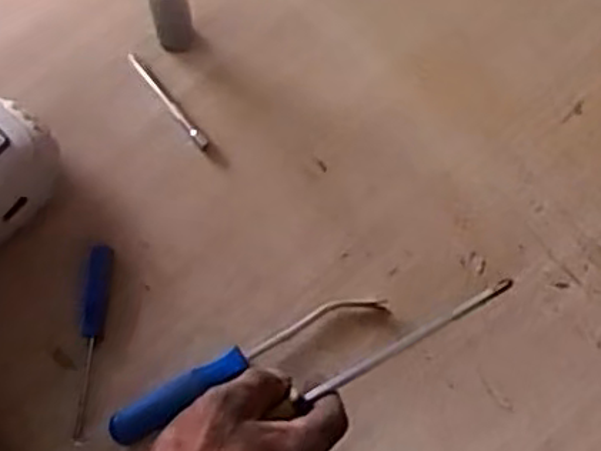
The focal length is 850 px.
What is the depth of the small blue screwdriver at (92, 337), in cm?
57.2
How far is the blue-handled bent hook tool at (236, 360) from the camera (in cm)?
56.8
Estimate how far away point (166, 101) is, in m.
0.641
